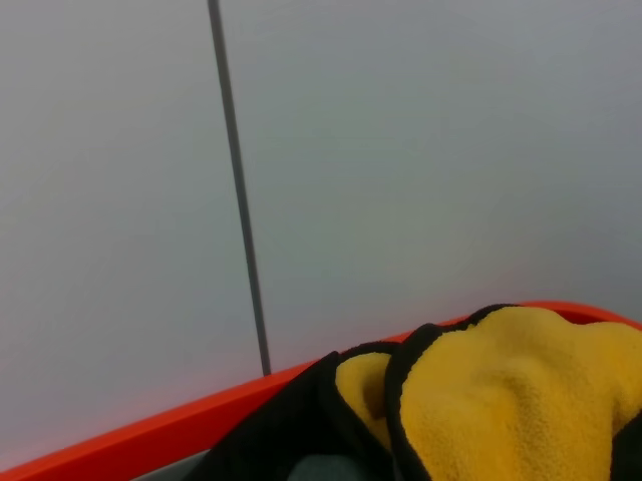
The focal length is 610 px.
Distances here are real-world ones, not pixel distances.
The straight-line distance between pixel (38, 372) and pixel (274, 230) is 15.4 cm.
The estimated depth of pixel (583, 41) from the camera is 42.0 cm.
The camera sees pixel (52, 352) at a depth of 34.1 cm.
